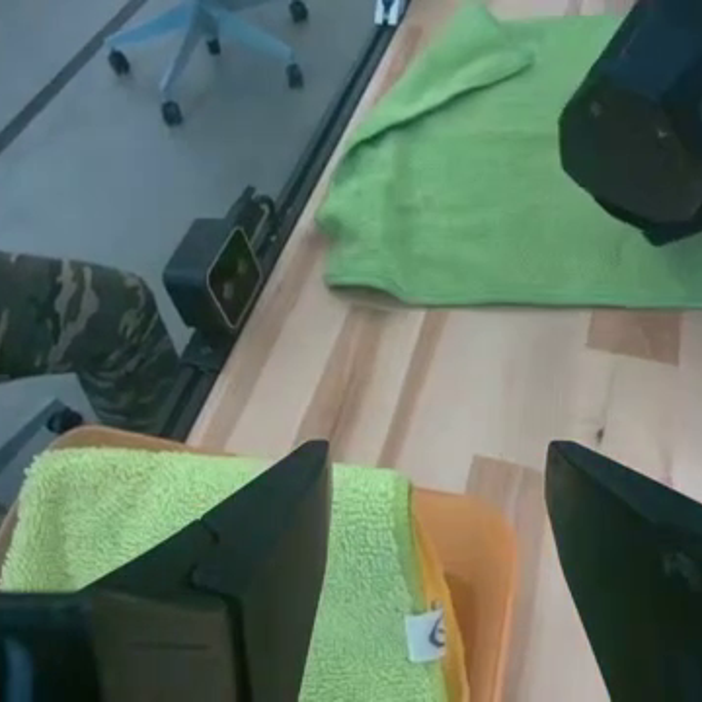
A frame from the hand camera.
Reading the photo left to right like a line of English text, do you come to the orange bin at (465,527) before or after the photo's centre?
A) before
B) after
B)
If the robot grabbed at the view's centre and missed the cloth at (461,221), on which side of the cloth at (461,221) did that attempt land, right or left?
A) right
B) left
B)
